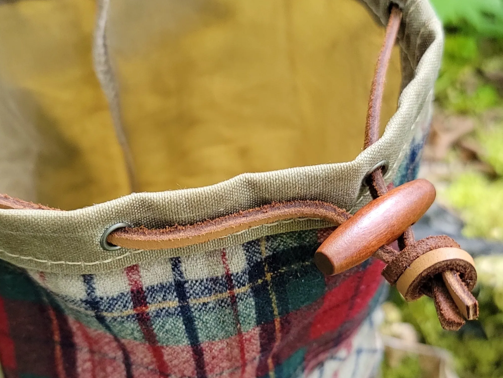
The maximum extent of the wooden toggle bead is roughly 1.7 inches.
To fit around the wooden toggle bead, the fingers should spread 0.5 inches.
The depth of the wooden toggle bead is 9.0 inches.
